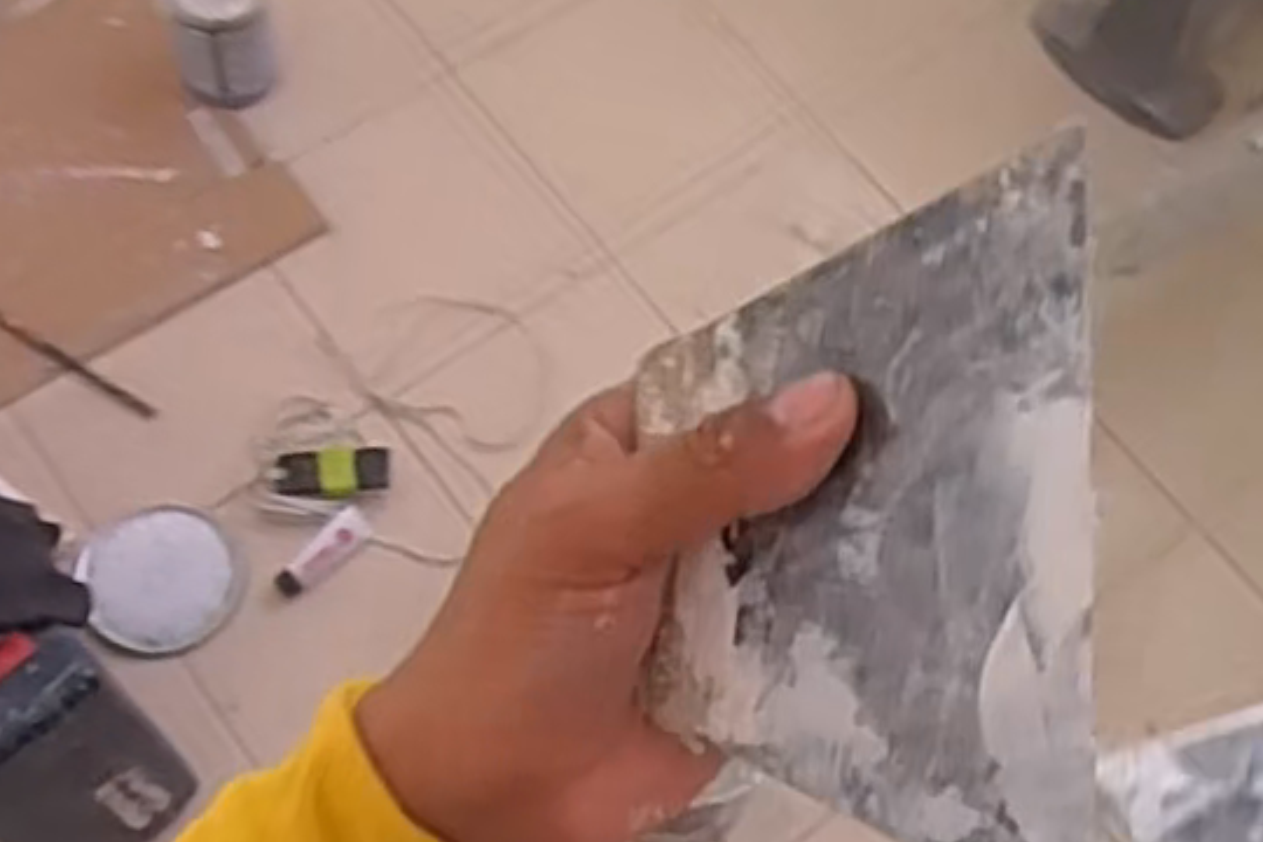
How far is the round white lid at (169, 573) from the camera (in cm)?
158.0
